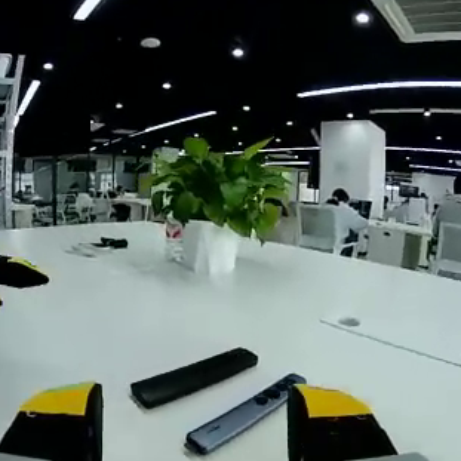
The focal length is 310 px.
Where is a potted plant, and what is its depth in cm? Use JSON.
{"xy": [226, 197], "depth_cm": 64.2}
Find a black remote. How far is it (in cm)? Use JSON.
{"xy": [215, 433], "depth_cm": 22.1}
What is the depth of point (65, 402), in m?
0.08
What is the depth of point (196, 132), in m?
5.64
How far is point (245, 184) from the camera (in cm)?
66.7
